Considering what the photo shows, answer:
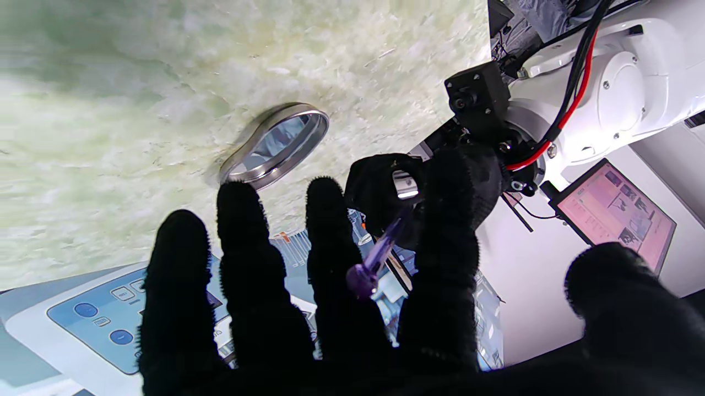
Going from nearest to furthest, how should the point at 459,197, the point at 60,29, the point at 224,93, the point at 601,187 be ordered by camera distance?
the point at 459,197 → the point at 60,29 → the point at 224,93 → the point at 601,187

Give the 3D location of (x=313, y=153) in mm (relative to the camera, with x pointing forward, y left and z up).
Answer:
(568, 70, 85)

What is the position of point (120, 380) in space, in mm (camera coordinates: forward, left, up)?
(451, 350, -278)

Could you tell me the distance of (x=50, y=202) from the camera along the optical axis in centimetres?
31.1

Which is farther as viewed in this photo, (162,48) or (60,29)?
(162,48)

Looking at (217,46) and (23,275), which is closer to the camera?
(217,46)

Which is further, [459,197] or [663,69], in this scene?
[663,69]

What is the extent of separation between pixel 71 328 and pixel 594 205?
1130 millimetres

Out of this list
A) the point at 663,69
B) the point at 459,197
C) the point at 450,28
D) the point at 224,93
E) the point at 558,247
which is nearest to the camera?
the point at 459,197

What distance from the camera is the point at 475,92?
233 millimetres

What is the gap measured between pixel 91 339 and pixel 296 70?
0.513 meters

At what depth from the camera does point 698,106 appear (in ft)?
0.829

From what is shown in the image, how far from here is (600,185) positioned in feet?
2.790

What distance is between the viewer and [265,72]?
1.070 ft

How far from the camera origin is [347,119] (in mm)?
523

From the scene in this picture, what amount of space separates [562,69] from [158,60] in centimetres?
34.8

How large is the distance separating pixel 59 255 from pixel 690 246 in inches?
159.50

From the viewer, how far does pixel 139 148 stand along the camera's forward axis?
316 mm

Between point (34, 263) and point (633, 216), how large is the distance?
1.255m

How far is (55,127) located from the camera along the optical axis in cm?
24.5

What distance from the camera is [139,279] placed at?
57.0cm

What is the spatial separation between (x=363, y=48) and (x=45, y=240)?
454 mm

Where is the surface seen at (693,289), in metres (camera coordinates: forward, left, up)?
(2.638, -3.086, -0.817)
